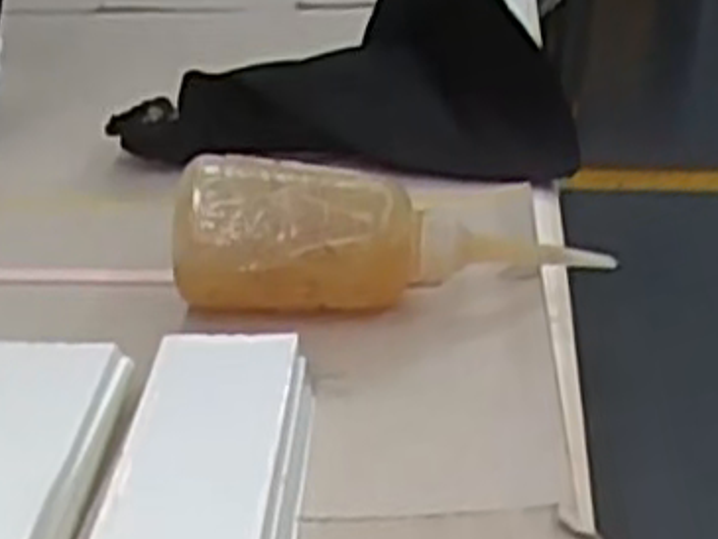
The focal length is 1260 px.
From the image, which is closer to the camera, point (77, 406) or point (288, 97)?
point (77, 406)

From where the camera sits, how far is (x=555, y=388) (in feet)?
1.619

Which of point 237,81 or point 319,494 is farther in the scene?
point 237,81

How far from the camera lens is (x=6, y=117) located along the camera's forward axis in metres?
0.757

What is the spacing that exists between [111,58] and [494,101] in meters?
0.359

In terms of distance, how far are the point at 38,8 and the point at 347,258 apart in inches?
19.99

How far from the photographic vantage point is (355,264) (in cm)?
53.1

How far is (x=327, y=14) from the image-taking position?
99.2 centimetres

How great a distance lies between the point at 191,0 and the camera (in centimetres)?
97.7

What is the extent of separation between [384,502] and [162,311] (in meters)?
0.185

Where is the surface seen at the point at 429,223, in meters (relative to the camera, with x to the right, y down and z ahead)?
(0.031, -0.020, 0.543)

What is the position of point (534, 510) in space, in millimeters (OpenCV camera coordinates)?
(58, 80, 417)

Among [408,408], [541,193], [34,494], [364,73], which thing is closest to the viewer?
[34,494]

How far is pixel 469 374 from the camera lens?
0.508m

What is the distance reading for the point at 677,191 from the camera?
2602mm

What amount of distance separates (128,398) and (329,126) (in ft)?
0.973

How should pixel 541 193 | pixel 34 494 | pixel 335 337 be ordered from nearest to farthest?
pixel 34 494 → pixel 335 337 → pixel 541 193

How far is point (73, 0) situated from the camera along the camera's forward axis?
94.5 cm

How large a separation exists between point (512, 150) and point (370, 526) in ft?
1.508

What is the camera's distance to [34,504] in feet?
1.380

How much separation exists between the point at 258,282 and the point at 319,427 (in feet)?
0.283

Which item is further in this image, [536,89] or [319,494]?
[536,89]

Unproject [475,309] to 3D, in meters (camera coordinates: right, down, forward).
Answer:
(0.051, 0.018, 0.552)
